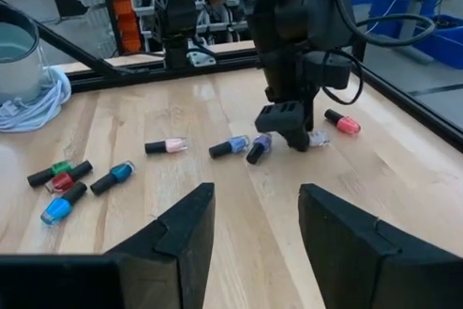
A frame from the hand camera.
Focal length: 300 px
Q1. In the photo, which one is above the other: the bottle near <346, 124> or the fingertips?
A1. the bottle near <346, 124>

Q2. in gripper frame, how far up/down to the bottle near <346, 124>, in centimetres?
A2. 8.5 centimetres down

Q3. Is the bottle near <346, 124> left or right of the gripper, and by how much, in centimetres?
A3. 17.6 centimetres to the right

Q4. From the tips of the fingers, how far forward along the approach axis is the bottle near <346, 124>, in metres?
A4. 0.355 metres

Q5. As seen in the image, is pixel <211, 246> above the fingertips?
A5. no

